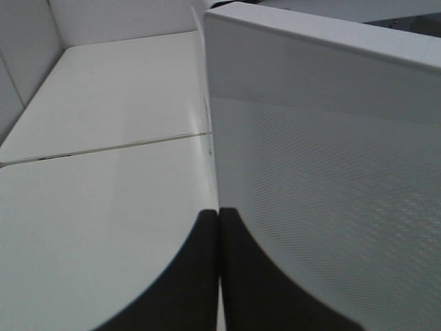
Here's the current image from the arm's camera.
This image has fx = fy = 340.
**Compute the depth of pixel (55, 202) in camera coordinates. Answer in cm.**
42.9

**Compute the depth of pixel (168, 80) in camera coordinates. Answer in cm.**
68.1

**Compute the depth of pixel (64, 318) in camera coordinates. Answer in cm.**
30.6

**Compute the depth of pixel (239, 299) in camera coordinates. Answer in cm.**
6.8

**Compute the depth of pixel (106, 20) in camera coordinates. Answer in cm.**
83.5

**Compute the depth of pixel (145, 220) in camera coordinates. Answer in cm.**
38.9

